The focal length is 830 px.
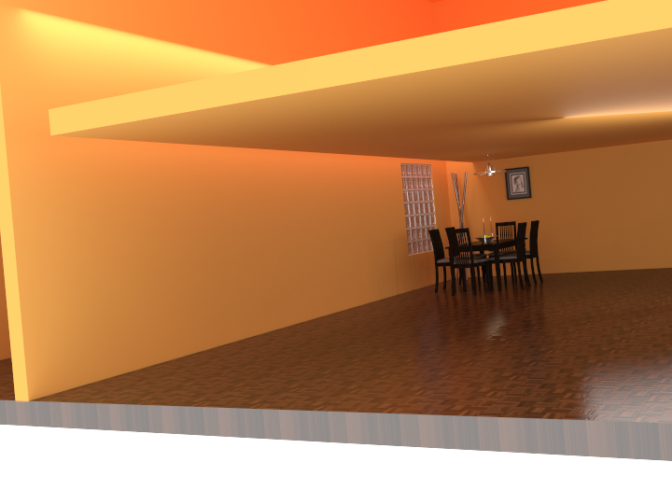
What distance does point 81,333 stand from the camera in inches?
237

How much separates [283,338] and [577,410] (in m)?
3.89

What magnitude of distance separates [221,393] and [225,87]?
191 centimetres

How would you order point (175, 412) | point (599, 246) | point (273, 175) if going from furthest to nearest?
point (599, 246) → point (273, 175) → point (175, 412)

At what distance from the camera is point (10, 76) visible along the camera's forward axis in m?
5.58

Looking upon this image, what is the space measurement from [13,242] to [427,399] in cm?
296

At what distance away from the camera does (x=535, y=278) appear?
10482 mm

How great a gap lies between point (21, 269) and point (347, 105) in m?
2.45

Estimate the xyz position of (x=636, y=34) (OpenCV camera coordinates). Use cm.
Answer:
(132, -96, 357)

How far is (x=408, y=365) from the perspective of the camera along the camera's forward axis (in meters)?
5.60

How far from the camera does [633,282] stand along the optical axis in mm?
9611

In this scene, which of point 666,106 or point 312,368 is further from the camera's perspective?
point 666,106

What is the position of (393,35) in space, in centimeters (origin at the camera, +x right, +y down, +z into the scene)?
(78, -293, 1108)

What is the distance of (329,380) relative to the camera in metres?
5.33

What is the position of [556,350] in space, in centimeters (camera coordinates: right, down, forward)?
(151, 67, 565)

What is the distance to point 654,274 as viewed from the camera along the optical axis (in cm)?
1027

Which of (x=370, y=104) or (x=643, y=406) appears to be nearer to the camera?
(x=643, y=406)

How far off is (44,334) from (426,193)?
7031mm

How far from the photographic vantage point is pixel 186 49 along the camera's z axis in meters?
7.22

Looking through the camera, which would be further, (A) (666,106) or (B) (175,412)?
(A) (666,106)

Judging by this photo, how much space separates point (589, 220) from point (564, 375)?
23.5 ft

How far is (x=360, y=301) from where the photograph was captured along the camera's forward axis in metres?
9.80

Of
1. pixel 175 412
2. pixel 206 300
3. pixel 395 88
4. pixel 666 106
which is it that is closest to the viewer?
pixel 395 88
